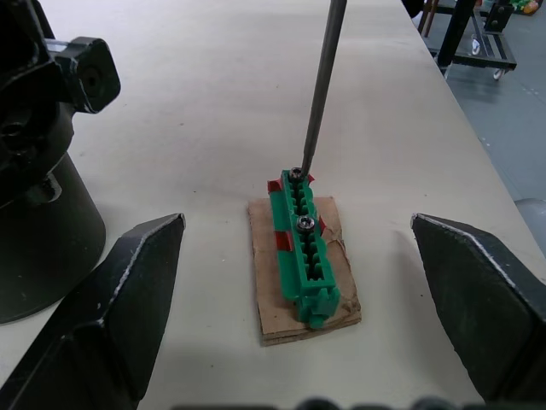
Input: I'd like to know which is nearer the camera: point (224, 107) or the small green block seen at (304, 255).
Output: The small green block seen at (304, 255).
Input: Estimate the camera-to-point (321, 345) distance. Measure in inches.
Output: 3.4 inches.
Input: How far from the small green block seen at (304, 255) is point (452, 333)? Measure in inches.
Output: 1.6 inches.
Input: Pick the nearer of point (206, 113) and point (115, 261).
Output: Point (115, 261).
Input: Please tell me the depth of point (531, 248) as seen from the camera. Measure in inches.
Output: 4.3 inches.
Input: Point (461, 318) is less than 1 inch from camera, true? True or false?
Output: False.
